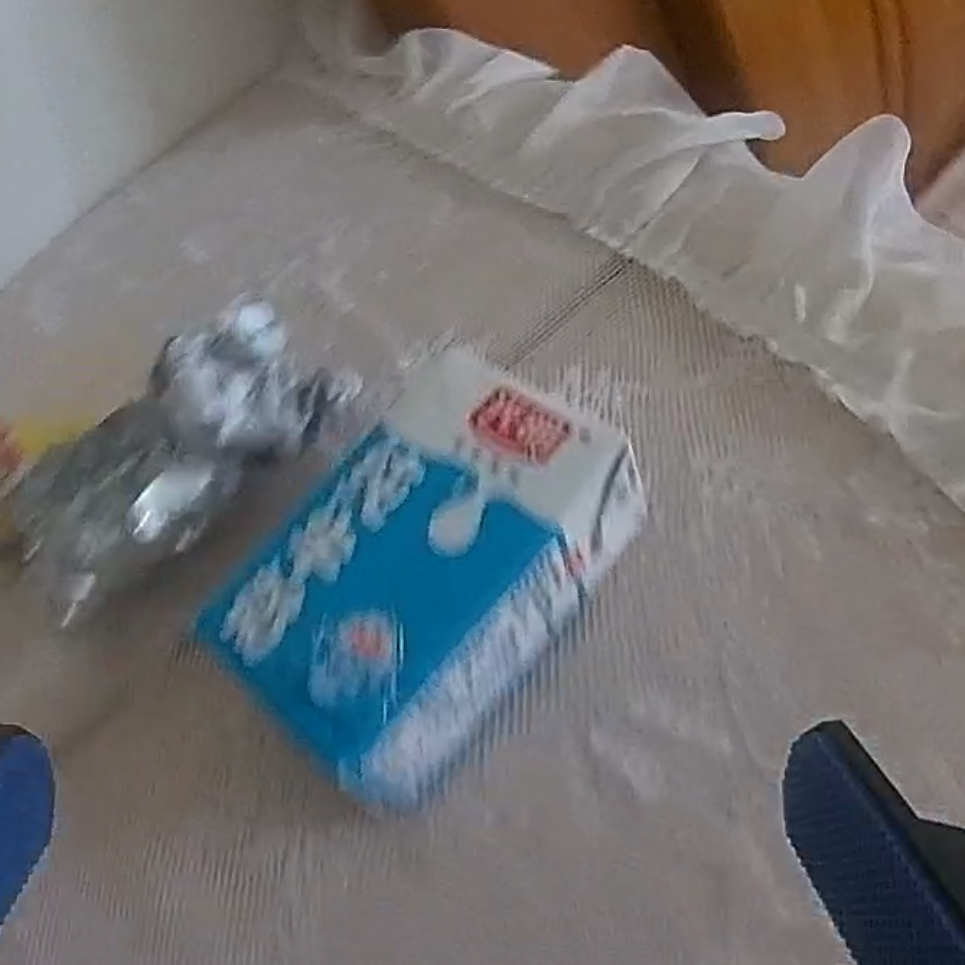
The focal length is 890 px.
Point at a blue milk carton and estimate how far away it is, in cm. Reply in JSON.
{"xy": [478, 514], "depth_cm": 21.3}
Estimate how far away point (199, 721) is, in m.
0.257
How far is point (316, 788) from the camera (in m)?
0.233
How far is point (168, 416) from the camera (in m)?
0.264
